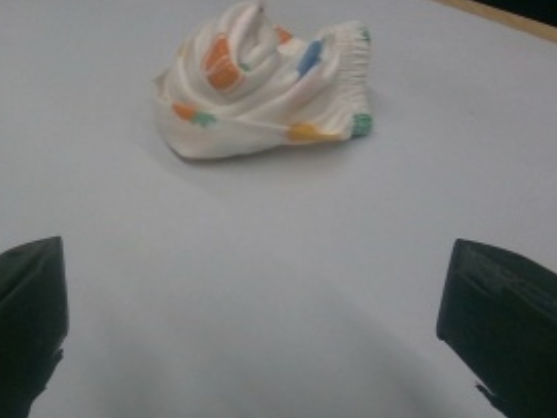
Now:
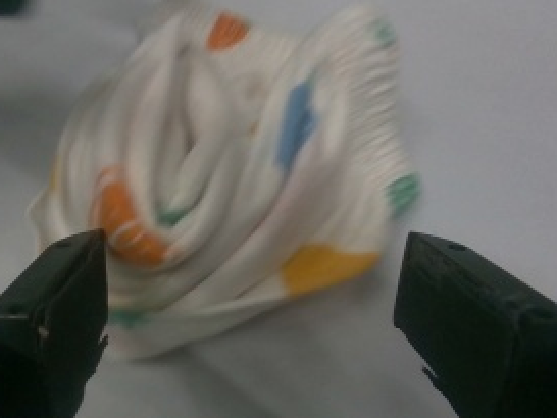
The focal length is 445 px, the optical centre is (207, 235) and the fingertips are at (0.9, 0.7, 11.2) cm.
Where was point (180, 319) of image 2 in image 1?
[231, 127]
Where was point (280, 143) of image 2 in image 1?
[300, 62]
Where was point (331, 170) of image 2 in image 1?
[324, 85]
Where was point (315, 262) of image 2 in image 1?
[306, 132]
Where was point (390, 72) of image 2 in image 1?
[366, 54]
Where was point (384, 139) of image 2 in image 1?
[356, 92]
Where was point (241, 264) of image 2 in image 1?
[270, 108]
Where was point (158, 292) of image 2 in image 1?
[224, 109]
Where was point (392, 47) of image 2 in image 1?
[369, 42]
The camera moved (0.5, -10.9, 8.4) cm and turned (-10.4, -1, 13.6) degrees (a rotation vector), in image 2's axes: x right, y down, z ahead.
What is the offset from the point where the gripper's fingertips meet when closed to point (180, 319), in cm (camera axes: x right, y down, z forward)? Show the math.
In image 1: (231, 127)
Lens distortion: small
Without the rotation = (231, 127) rotated by (10.4, 1, -13.6) degrees = (203, 33)
Shift in y = 33 - 319 = -286 px
Pixels from centre = 33 - 235 = -202 px
Depth = (focal length · move down - pixels from centre · move ahead) / shift = (445 · (-10.9) - (-202) · 8.4) / (-286) = (-4850.5 - (-1696.8)) / (-286) = -3153.7 / (-286) = 11.0 cm
Right of the camera = (x - centre x) · depth / focal length = (180 - 207) · 11.0 / 445 = -0.7 cm
Down from the camera = (y - centre y) · depth / focal length = (319 - 235) · 11.0 / 445 = 2.1 cm
From the fingertips = (right, down, depth) - fingertips = (-0.7, 2.1, 11.0) - (0.9, 0.7, 11.2) = (-1.6, 1.4, -0.2) cm
Would closing now pinch that exact spot? maybe
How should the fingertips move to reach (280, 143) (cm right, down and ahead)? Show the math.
In image 1: (300, 62)
Lens distortion: small
Without the rotation = (300, 62) rotated by (10.4, 1, -13.6) degrees = (260, -60)
Shift in y = -60 - 143 = -203 px
Pixels from centre = -60 - 235 = -295 px
Depth = (focal length · move down - pixels from centre · move ahead) / shift = (445 · (-10.9) - (-295) · 8.4) / (-203) = (-4850.5 - (-2478)) / (-203) = -2372.5 / (-203) = 11.7 cm
Right of the camera = (x - centre x) · depth / focal length = (280 - 207) · 11.7 / 445 = 1.9 cm
Down from the camera = (y - centre y) · depth / focal length = (143 - 235) · 11.7 / 445 = -2.4 cm
From the fingertips = (right, down, depth) - fingertips = (1.9, -2.4, 11.7) - (0.9, 0.7, 11.2) = (1.0, -3.1, 0.5) cm
Would closing now pinch that exact spot? no
